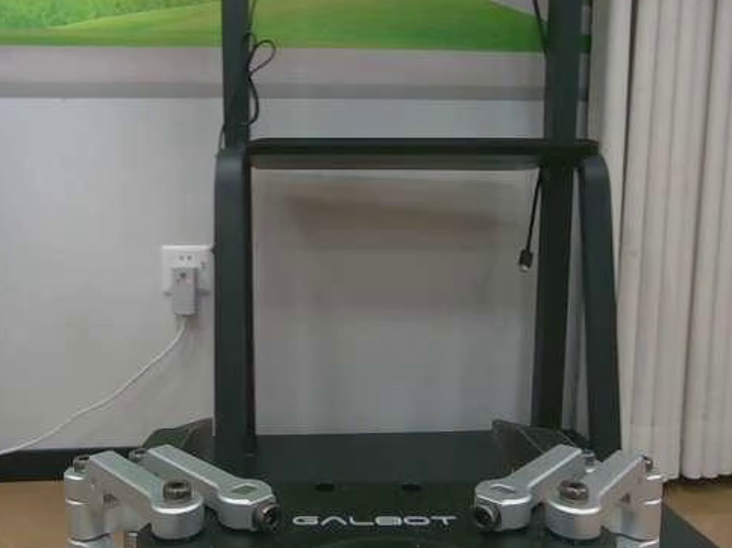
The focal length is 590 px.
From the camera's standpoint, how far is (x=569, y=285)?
1009 mm

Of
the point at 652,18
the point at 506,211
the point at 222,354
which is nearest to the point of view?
the point at 222,354

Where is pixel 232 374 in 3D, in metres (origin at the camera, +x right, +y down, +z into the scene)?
(-0.181, 0.137, 0.793)

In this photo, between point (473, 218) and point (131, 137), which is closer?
point (131, 137)

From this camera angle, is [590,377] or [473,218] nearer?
[590,377]

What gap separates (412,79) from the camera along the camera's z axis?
42.51 inches

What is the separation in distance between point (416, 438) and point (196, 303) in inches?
18.40

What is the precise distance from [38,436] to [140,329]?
11.07 inches

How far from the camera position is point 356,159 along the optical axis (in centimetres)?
85.2

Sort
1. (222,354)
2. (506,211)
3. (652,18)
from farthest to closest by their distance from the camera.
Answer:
(506,211) → (652,18) → (222,354)

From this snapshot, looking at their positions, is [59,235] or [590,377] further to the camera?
[59,235]

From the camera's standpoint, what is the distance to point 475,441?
1.076 m

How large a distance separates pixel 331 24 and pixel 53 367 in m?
0.790

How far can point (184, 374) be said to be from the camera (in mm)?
1075

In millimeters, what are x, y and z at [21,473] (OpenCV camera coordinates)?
(-637, 370, 1040)

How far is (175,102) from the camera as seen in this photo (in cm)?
102.1

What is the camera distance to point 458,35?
1.083m

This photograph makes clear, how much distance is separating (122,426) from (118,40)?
69.0cm

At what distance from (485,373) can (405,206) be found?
360 mm

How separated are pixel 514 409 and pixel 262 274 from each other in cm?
55.7

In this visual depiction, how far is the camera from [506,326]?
116.0cm

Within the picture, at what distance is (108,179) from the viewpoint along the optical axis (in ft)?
3.337

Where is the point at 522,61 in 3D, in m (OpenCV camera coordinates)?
(0.281, -0.385, 1.107)
